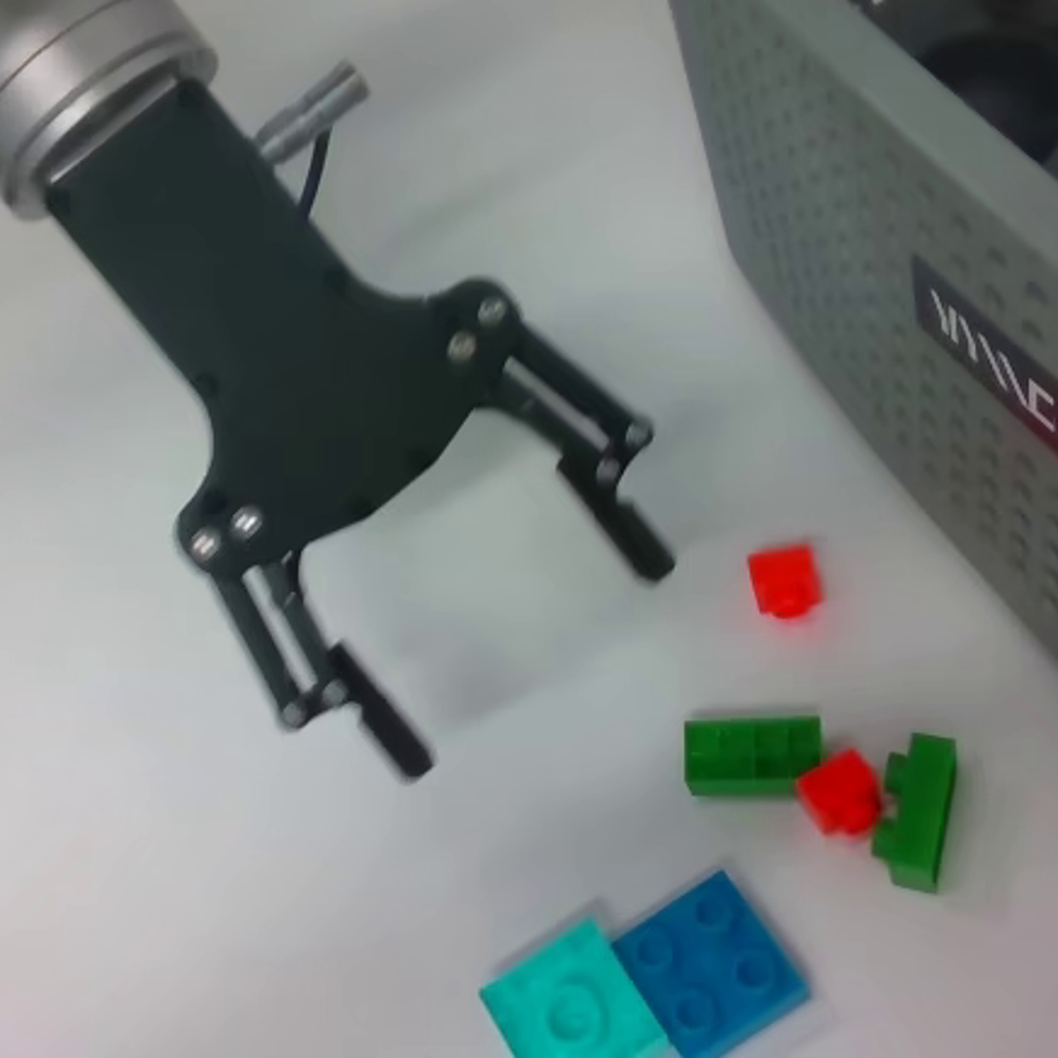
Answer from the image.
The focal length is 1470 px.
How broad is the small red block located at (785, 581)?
15 mm

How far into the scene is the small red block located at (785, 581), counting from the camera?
360 mm

